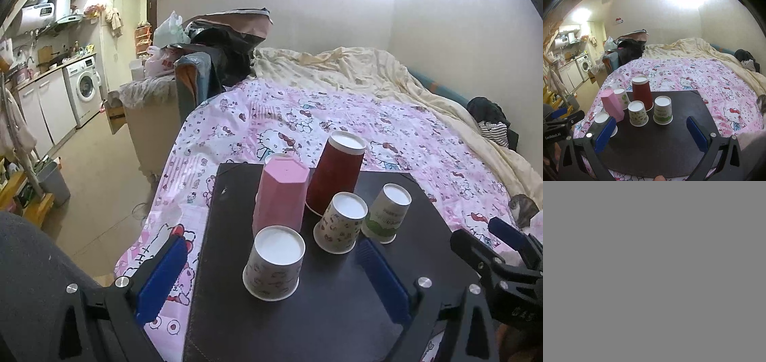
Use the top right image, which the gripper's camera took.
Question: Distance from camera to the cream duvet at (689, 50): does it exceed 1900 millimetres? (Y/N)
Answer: N.

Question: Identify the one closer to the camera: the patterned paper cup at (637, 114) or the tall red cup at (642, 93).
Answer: The patterned paper cup.

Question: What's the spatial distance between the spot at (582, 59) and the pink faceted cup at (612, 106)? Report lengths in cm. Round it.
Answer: 290 centimetres.

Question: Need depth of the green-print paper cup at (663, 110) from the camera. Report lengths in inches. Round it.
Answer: 10 inches.

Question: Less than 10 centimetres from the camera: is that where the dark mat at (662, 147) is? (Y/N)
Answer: N.

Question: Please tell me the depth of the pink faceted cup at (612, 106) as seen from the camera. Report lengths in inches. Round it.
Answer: 10 inches.

